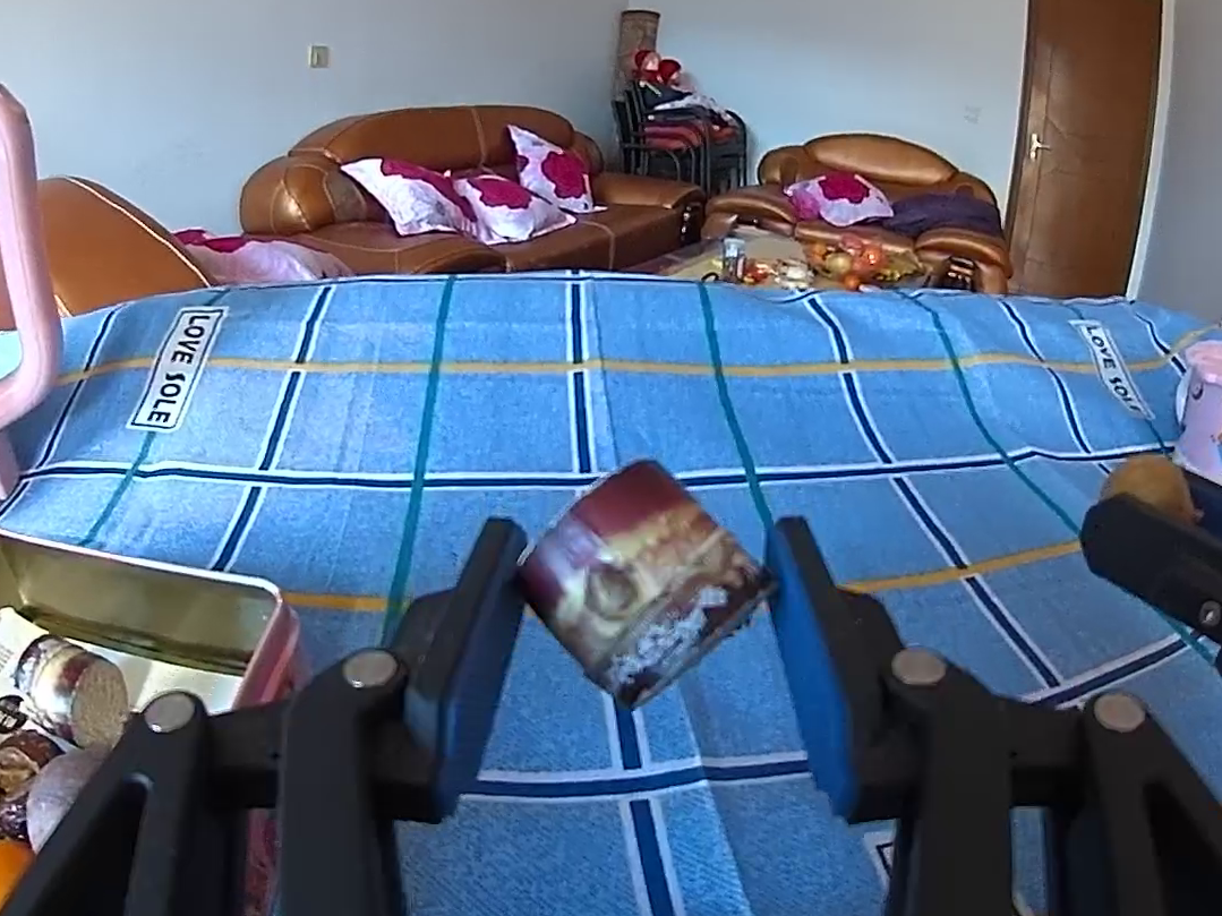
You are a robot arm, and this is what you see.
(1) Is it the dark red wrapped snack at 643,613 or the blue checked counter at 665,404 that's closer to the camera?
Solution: The nearer one is the dark red wrapped snack.
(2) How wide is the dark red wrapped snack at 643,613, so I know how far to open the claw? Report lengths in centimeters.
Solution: Something like 3.1 centimeters.
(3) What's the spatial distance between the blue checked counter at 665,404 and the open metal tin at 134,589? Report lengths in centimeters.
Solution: 26.5 centimeters
